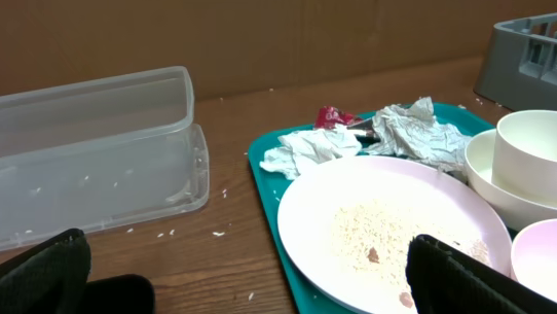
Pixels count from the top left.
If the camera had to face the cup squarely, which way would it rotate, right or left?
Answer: Right.
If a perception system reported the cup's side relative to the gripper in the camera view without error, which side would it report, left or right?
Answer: Right.
